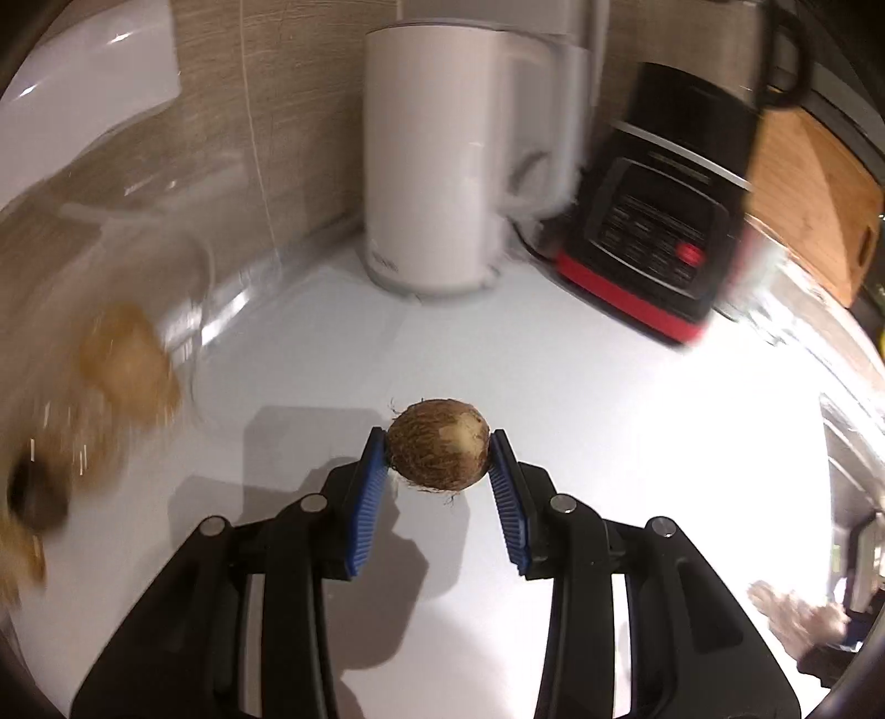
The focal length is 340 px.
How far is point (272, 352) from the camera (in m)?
0.254
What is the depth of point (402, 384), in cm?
23.9
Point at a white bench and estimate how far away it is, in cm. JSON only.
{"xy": [608, 398], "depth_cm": 23.6}
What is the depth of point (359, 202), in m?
0.381
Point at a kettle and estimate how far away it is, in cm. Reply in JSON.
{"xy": [426, 161], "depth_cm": 22.8}
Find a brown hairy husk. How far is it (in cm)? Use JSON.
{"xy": [438, 454], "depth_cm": 9.7}
